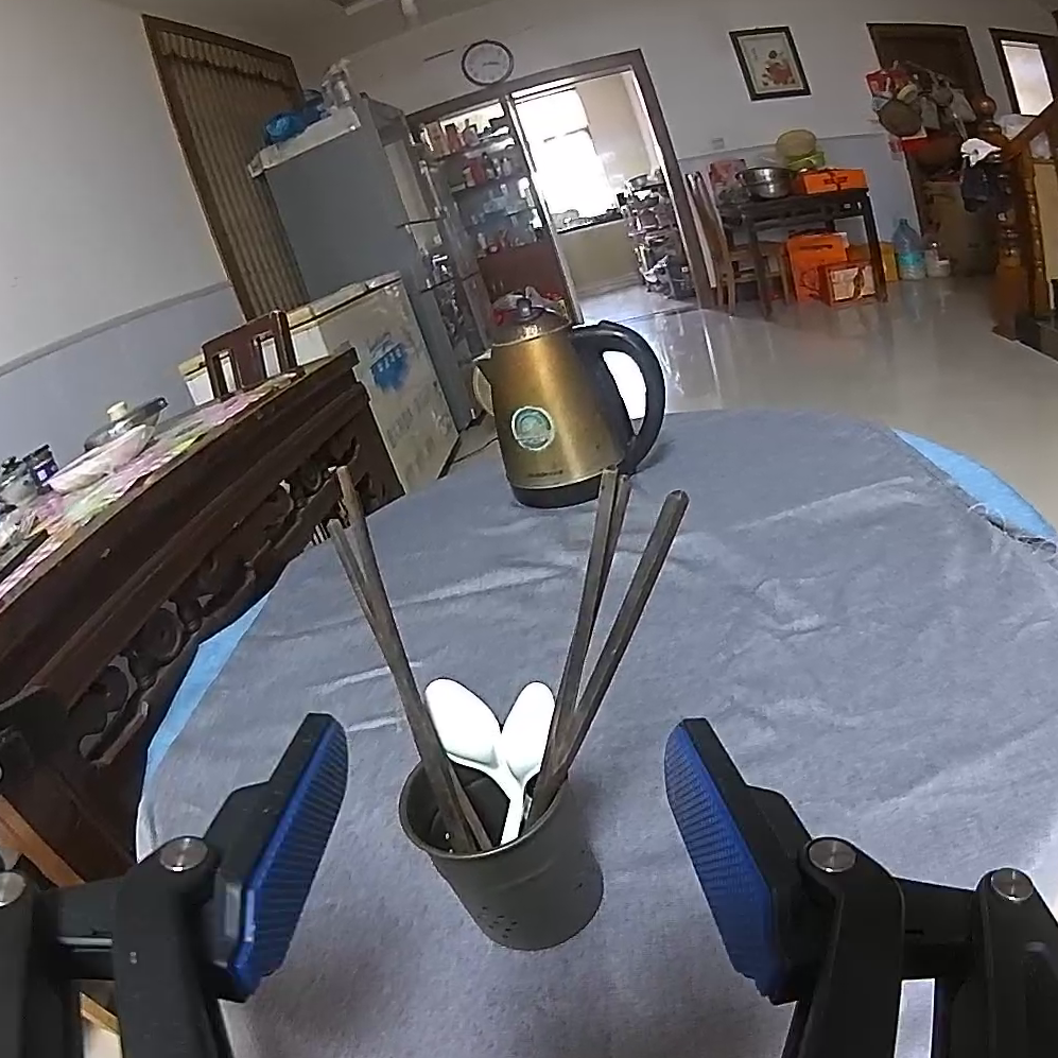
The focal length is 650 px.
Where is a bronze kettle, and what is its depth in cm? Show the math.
Position in the image: (562, 421)
Endpoints: (493, 414), (661, 371)
Span in pixels = sqrt((661 - 493)**2 + (414 - 371)**2) = 173 px
True span ~ 19.6 cm
Depth = focal length * true span / span in pixels = 650 * 19.6 / 173 = 73.6 cm
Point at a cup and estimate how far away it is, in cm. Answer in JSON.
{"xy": [533, 890], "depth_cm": 26.8}
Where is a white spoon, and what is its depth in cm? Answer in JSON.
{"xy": [527, 727], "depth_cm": 29.7}
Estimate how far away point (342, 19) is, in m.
3.022
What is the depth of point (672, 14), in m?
3.271
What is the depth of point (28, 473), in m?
1.043
